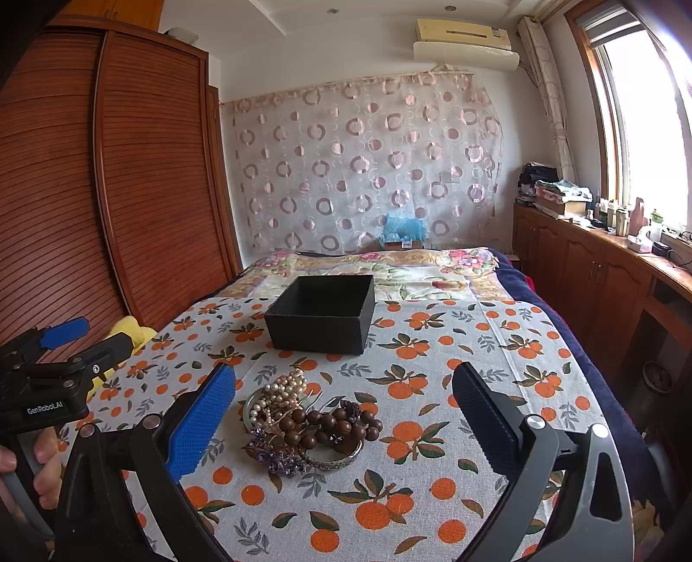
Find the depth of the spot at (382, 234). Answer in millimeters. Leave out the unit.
2175
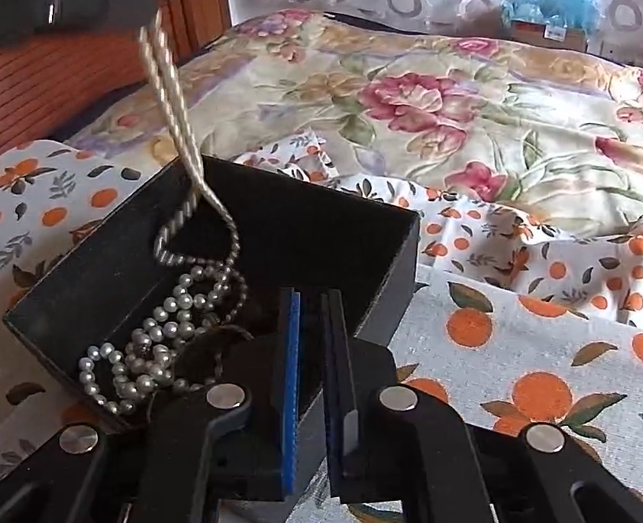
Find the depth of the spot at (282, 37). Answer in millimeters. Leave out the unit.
1183
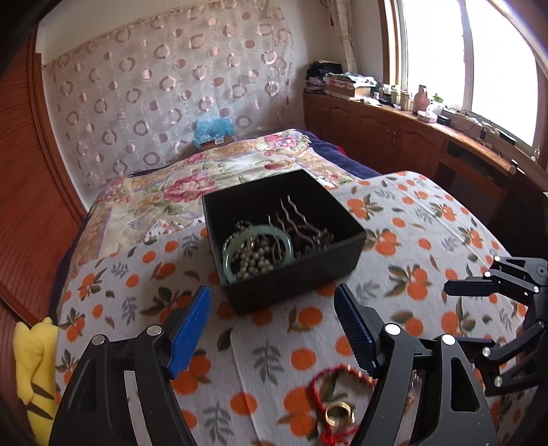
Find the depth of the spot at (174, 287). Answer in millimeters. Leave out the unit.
208
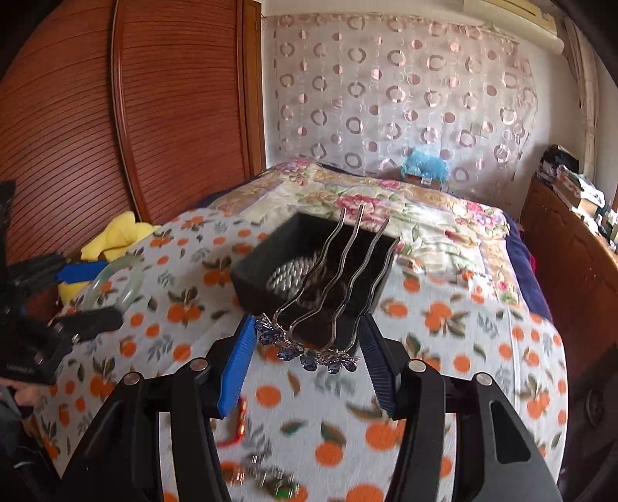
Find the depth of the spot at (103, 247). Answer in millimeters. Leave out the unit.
469
